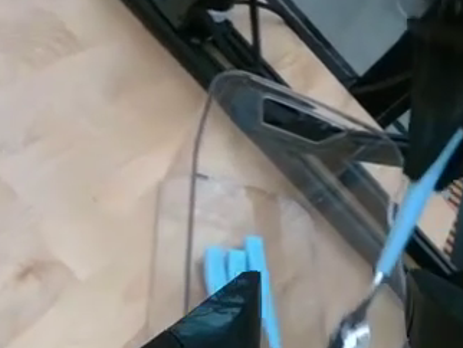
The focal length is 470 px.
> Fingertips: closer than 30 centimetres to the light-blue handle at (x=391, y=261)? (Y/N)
Y
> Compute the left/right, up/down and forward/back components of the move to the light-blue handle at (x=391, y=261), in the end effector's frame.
4.9 centimetres to the right; 5.9 centimetres down; 13.9 centimetres forward
